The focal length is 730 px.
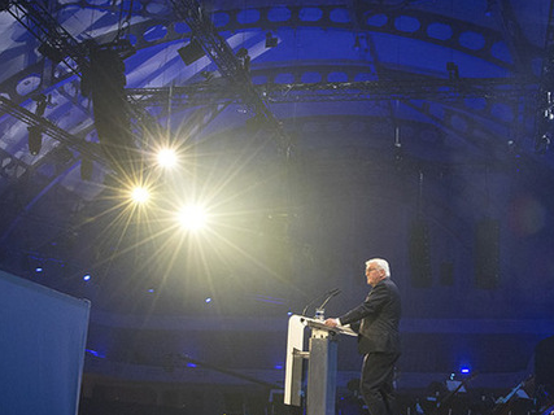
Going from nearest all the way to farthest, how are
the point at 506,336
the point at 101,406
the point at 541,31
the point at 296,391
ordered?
the point at 296,391 < the point at 541,31 < the point at 101,406 < the point at 506,336

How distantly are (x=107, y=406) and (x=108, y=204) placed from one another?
19.6 feet

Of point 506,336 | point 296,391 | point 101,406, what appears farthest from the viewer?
point 506,336

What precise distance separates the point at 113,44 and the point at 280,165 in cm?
537

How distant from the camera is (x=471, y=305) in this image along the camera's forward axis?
14.9 m

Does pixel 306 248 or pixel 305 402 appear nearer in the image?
pixel 305 402

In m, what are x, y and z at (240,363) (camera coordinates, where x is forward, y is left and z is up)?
(16.23, 0.76, -3.45)

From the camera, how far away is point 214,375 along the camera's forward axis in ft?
52.0

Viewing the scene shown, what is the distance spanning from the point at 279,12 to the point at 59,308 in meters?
9.33

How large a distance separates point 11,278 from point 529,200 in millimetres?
13552

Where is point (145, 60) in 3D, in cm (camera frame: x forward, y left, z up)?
(1245, 210, 242)

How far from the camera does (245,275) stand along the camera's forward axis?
1629 cm

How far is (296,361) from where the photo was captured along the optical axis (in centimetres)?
506

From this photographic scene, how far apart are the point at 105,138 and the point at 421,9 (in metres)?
4.71

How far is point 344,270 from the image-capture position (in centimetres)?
1556

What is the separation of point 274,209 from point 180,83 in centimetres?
296

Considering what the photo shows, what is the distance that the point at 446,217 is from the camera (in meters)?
15.3

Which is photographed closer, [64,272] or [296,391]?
[296,391]

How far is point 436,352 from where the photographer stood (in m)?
14.8

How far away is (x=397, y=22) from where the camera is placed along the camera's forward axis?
1067 cm

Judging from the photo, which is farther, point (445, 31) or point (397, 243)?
point (397, 243)

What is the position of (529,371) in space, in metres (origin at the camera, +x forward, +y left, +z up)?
(13.81, -5.01, -3.26)

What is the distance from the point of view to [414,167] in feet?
49.4
